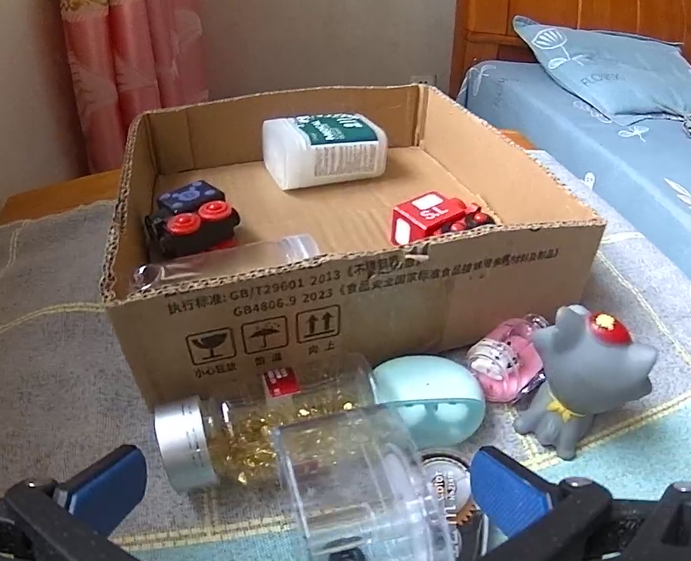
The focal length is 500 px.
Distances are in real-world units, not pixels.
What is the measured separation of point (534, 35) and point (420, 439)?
128.5cm

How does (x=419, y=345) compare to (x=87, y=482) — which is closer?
(x=87, y=482)

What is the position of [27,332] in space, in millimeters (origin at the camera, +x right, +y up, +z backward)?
(-196, -28, -264)

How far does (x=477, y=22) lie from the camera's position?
1.18 m

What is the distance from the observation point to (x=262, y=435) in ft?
0.62

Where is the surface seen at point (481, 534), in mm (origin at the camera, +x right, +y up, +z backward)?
(58, -103, -182)

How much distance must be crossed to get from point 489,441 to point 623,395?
0.07 metres

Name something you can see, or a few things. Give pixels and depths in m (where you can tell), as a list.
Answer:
- clear jar (369, 498)
- cardboard box (448, 298): 0.237 m

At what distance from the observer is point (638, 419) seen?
0.24 m

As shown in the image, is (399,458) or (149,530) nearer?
(399,458)

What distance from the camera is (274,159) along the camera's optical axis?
37.9 centimetres

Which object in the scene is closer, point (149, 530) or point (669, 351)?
point (149, 530)

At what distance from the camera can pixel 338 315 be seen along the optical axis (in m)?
0.22

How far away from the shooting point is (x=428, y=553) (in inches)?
5.01

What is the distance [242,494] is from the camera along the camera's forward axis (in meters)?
0.20

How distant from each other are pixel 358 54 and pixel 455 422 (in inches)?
52.86

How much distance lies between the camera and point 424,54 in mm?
1395

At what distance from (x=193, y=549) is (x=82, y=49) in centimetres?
65.1
